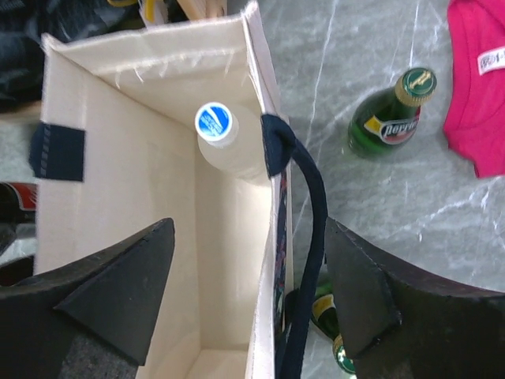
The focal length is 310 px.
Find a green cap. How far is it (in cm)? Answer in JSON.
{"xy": [414, 88], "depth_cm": 23.6}
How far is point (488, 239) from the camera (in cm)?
38.9
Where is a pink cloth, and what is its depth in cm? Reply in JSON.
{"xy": [474, 126], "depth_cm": 38.7}
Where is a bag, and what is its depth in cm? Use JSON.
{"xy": [118, 162], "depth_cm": 26.1}
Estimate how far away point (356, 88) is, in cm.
42.8
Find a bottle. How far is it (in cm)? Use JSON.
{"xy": [384, 121], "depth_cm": 29.4}
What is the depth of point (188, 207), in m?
0.416
